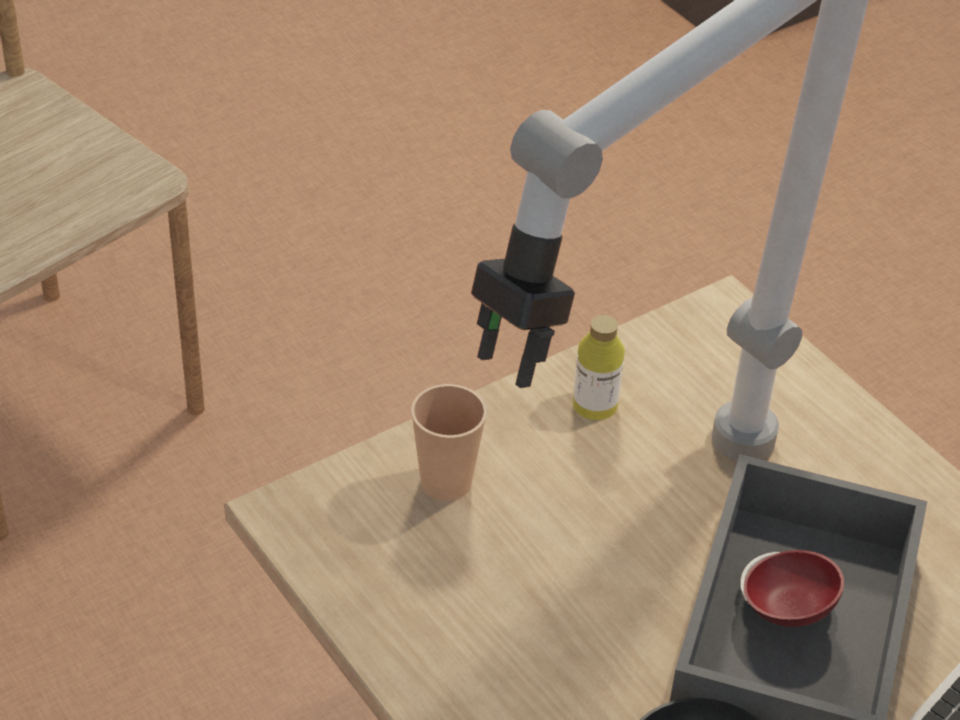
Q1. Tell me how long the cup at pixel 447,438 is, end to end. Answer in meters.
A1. Approximately 0.12 metres.

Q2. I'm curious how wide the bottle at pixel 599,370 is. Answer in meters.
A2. Around 0.05 metres across.

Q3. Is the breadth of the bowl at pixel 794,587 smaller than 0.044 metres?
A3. no

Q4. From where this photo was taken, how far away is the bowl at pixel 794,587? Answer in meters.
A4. That's 1.89 metres.

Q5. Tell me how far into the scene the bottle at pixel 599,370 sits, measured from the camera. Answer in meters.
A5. The camera is 2.04 metres from the bottle at pixel 599,370.

